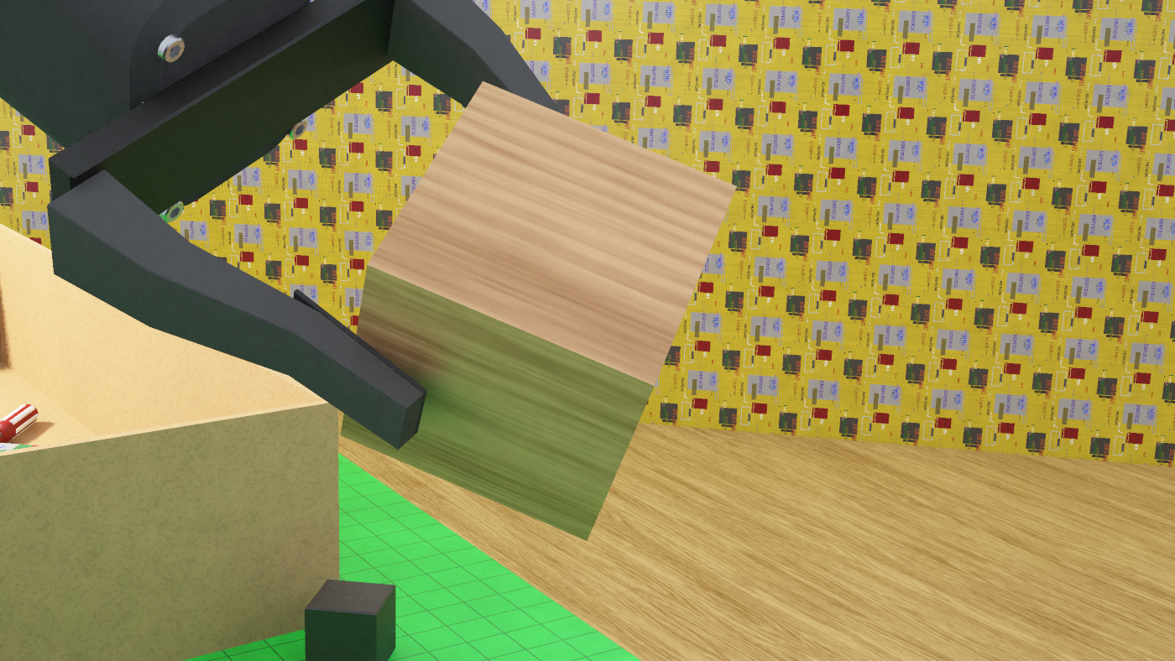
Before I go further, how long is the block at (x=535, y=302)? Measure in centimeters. approximately 6.7 centimeters
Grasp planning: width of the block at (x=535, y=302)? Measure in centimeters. approximately 4.8 centimeters
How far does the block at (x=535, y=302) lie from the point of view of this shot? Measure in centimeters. approximately 23.1 centimeters
